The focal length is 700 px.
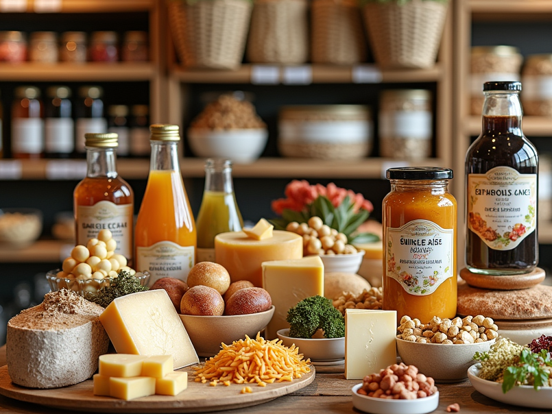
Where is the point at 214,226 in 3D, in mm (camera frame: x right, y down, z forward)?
(-115, 36, 1305)

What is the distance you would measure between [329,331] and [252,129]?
1.56 meters

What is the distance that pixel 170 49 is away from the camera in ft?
8.48

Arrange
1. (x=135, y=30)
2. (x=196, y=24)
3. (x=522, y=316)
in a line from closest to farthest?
(x=522, y=316) → (x=196, y=24) → (x=135, y=30)

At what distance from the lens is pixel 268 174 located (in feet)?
8.46

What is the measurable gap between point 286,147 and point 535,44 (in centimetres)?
114

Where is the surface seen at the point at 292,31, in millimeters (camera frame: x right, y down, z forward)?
(59, -627, 2490)

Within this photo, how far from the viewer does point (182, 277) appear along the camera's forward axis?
121 centimetres

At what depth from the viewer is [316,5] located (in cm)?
249

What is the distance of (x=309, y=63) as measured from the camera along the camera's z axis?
2601mm

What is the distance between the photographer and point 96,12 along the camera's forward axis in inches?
106

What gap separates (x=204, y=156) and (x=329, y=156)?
468 millimetres

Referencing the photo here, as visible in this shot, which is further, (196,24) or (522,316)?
(196,24)

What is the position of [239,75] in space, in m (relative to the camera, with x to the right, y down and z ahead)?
(-0.13, -0.48, 2.54)

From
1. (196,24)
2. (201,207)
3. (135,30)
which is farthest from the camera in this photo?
(135,30)

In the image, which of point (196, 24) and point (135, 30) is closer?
point (196, 24)

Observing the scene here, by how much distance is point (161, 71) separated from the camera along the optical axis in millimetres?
2592

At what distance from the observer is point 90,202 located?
3.98ft

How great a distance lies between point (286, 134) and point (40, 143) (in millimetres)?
928

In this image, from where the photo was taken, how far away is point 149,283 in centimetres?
120

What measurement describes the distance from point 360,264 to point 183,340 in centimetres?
48

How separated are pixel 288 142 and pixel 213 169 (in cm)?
129

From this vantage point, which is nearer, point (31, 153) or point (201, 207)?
point (201, 207)
